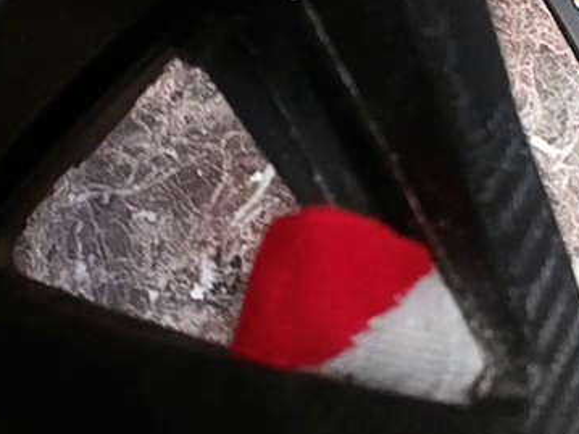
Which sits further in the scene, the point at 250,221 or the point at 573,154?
the point at 250,221

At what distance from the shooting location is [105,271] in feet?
0.852

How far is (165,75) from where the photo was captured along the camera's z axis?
269mm

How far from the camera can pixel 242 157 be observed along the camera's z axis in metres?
0.235

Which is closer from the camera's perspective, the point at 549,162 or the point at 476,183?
the point at 476,183

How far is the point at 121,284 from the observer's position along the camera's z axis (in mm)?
253

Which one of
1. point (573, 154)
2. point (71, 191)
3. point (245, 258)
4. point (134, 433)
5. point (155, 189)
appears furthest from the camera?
point (71, 191)

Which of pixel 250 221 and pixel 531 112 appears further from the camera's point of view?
pixel 250 221

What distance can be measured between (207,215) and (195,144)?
0.035 meters

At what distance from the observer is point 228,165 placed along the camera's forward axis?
0.238 metres

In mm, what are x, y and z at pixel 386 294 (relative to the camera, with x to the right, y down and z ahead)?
(8, 6, 44)

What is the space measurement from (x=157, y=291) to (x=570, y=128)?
18.2 centimetres

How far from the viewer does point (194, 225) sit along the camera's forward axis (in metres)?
0.240

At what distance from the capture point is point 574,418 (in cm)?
4.6

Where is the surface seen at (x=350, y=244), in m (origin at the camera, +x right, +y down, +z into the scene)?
(0.005, 0.002, 0.045)

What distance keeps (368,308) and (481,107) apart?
18mm

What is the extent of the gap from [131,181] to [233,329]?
0.093m

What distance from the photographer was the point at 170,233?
0.245m

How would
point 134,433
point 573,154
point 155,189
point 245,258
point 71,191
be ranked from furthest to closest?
point 71,191 > point 155,189 > point 245,258 > point 573,154 > point 134,433

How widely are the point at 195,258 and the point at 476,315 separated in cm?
19.9

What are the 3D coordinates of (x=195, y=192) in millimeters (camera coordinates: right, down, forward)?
(-41, -11, 243)

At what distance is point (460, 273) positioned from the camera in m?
0.044

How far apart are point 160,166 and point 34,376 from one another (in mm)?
238
